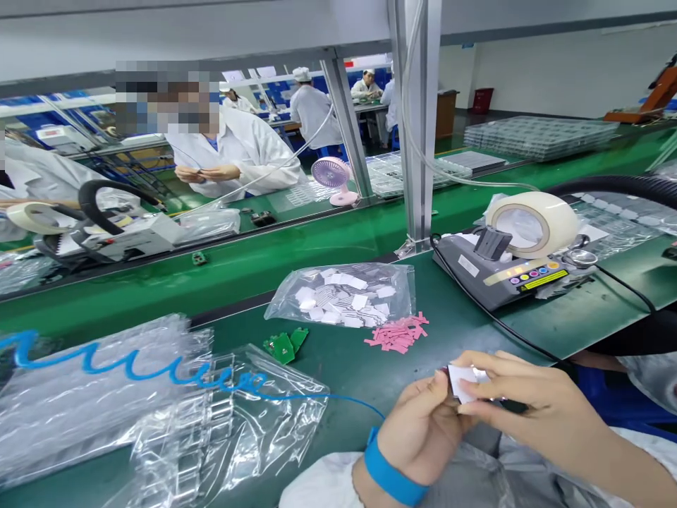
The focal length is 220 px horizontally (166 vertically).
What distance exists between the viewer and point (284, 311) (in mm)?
475

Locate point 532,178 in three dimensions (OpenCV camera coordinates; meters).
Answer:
(0.845, -0.445, 0.815)

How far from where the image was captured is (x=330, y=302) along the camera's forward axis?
1.471 feet

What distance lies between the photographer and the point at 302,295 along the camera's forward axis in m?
0.505

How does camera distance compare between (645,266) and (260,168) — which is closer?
(645,266)

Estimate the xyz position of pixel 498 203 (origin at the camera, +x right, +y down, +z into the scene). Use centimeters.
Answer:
(23.6, -10.1, 28.9)

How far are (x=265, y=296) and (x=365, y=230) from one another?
1.649 ft

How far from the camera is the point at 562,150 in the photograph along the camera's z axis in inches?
28.58

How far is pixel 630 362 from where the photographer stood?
1.393 ft

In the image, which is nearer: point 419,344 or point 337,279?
point 419,344

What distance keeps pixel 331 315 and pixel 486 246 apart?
0.326m

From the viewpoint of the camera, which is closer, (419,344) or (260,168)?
(419,344)

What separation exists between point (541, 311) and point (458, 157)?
0.956 meters

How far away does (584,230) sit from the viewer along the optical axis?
33.3cm

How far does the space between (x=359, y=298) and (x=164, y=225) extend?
2.250 ft

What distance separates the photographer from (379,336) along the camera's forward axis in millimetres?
385

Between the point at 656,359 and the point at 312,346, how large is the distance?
791 millimetres

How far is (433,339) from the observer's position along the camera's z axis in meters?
0.358

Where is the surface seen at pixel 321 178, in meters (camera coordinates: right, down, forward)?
(-0.046, -0.320, 0.743)

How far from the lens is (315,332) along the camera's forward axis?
0.434 metres

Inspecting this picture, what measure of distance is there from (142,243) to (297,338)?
655 millimetres
